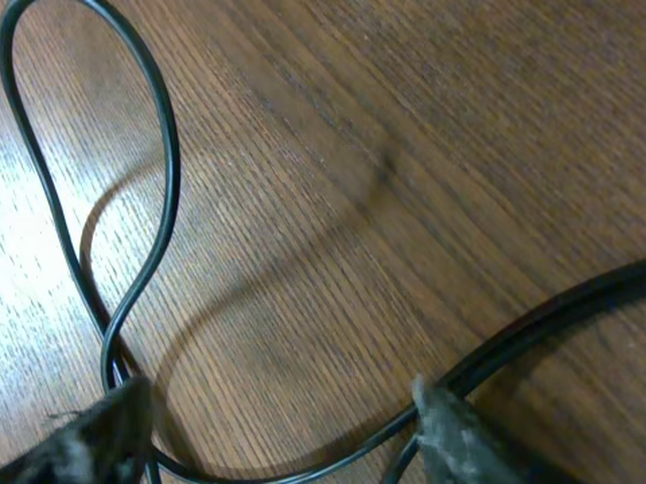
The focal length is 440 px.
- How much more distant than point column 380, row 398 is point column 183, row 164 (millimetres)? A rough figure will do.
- 26 mm.
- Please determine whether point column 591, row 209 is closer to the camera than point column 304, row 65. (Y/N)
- Y.
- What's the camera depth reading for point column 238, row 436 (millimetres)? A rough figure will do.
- 121 mm.
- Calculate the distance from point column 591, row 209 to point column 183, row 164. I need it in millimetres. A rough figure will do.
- 116 mm.
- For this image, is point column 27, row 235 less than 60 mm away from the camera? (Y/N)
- N.
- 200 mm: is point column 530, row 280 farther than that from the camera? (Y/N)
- N.
